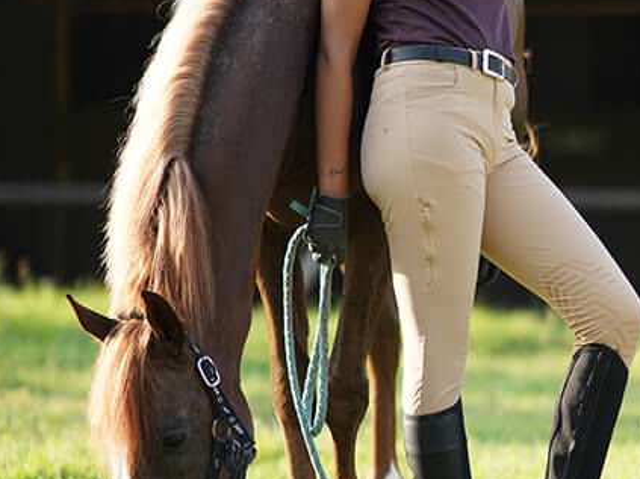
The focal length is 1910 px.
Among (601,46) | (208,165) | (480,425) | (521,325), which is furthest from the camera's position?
(601,46)

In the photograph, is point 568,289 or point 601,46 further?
point 601,46

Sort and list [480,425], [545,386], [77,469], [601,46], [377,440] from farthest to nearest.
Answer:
1. [601,46]
2. [545,386]
3. [480,425]
4. [77,469]
5. [377,440]

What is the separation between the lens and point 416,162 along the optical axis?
160 inches

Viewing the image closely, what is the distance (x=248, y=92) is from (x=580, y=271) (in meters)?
0.82

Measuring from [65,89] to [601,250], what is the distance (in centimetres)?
1473

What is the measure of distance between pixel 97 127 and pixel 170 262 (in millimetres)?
14762

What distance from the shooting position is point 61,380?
9.73 metres

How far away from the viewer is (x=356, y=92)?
440cm

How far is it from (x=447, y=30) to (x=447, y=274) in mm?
528

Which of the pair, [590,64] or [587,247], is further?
[590,64]

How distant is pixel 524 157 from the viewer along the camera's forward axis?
4245 mm

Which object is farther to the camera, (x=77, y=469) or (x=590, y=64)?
(x=590, y=64)

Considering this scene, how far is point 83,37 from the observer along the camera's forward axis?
1856 cm

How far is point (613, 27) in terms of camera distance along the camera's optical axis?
1785cm

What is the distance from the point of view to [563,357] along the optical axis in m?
11.9

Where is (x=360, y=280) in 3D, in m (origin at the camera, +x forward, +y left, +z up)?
(4.56, -0.10, -0.10)

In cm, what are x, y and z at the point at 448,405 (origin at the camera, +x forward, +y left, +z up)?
(419, -28, -36)

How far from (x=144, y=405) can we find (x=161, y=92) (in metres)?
0.71

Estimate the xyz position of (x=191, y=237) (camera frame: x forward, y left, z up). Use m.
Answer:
(3.87, 0.26, 0.00)

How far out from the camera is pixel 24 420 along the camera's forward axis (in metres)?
7.96

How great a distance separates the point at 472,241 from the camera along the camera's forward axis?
163 inches

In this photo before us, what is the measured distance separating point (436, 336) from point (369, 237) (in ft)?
1.58
